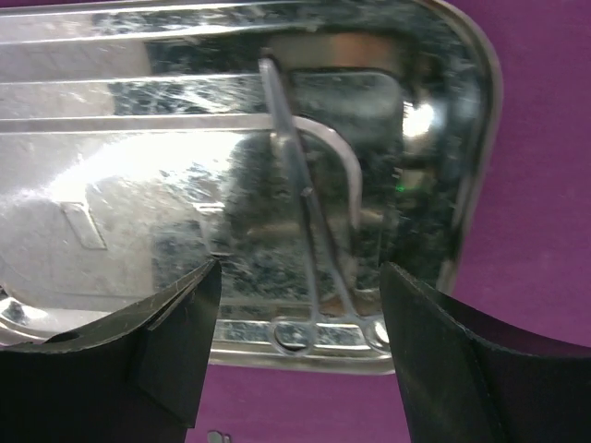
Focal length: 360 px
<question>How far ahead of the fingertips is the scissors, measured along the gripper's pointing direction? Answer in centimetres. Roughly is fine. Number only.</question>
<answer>2</answer>
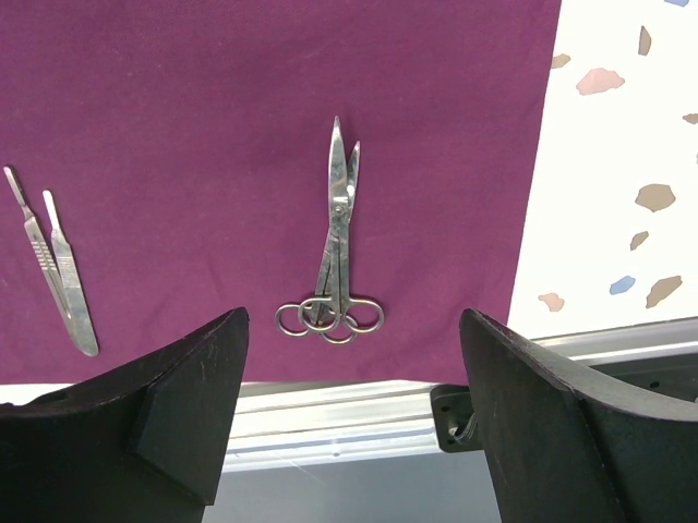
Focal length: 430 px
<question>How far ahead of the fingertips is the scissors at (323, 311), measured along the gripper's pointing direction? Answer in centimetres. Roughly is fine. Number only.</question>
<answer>7</answer>
